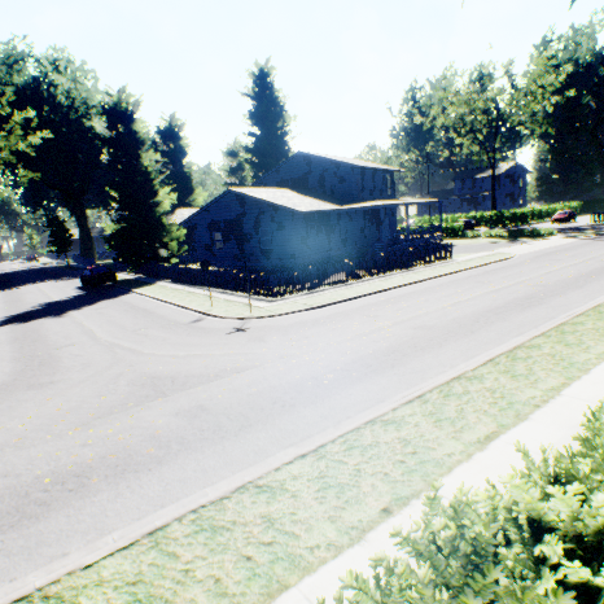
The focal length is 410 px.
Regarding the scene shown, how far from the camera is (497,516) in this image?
355cm

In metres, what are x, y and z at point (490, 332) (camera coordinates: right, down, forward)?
(5.73, 0.92, 12.37)

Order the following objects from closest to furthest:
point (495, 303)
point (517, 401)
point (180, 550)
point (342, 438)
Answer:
1. point (180, 550)
2. point (342, 438)
3. point (517, 401)
4. point (495, 303)

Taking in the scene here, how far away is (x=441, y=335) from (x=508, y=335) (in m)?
1.89

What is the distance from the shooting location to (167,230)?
117 feet

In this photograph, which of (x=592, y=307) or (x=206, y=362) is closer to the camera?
(x=206, y=362)

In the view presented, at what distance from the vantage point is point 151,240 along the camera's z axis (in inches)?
1401

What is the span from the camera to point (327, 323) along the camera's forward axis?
1536cm

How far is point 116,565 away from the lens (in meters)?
4.96

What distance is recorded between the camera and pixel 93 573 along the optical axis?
4887 millimetres

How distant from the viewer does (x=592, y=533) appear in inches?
134

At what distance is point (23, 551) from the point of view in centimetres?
553

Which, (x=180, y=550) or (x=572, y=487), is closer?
(x=572, y=487)

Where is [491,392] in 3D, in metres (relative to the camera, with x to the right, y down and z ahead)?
(3.84, 1.82, 8.26)

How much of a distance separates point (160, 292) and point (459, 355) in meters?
21.3

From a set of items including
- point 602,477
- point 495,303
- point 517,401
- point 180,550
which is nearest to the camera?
point 602,477

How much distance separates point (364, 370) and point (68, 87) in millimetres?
65658

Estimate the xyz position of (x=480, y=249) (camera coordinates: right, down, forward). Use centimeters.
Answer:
(1498, -440, 3421)

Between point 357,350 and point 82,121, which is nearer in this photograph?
point 357,350

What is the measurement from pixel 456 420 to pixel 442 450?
40.5 inches

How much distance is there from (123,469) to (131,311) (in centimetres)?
1602

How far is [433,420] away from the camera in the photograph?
7.42 metres

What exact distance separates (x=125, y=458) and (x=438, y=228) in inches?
1614
